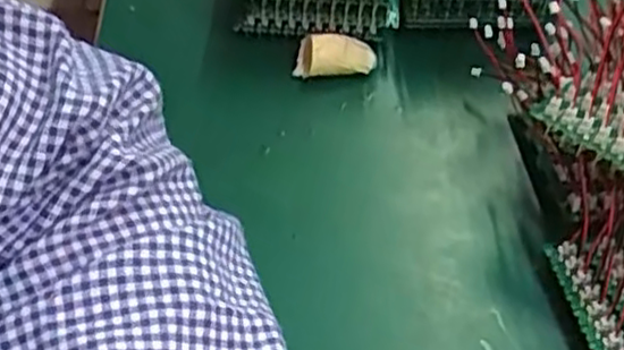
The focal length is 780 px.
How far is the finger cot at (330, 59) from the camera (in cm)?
42.6
